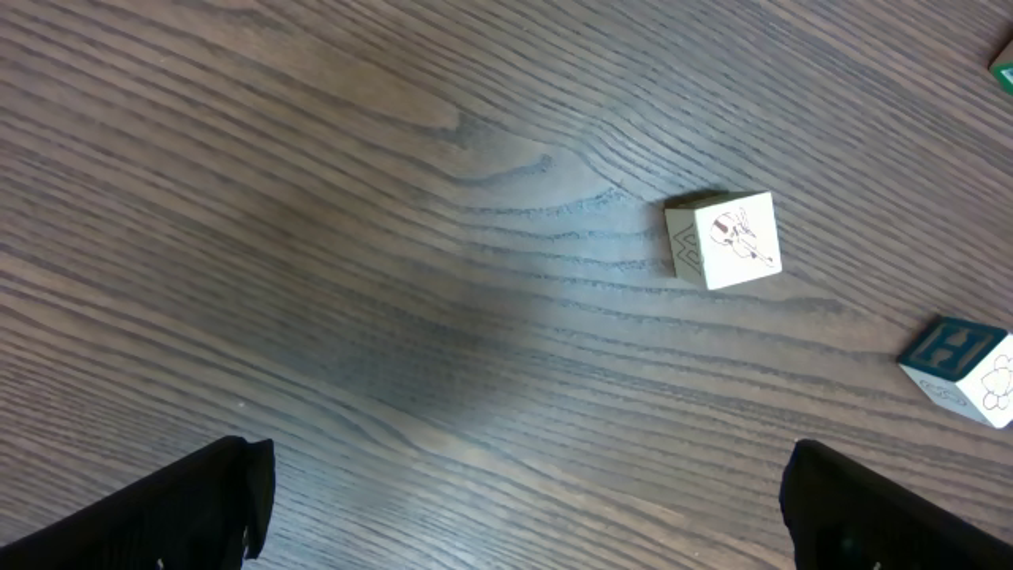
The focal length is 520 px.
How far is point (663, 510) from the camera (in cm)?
23.7
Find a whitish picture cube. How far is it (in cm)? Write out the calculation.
Position in the image: (722, 227)
Endpoints: (716, 196), (733, 284)
Span in pixels = sqrt((733 - 716)^2 + (284 - 196)^2) = 90 px
True span ≈ 3.3 cm
Distance from the camera = focal length * true span / span in pixels = 520 * 3.3 / 90 = 19.1 cm
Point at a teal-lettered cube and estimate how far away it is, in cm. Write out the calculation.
Position in the image: (955, 361)
Endpoints: (951, 408), (970, 322)
Span in pixels = sqrt((970 - 951)^2 + (408 - 322)^2) = 88 px
True span ≈ 3.9 cm
Distance from the camera = focal length * true span / span in pixels = 520 * 3.9 / 88 = 23.0 cm
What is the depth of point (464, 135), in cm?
20.4
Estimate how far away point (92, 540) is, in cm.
6.4
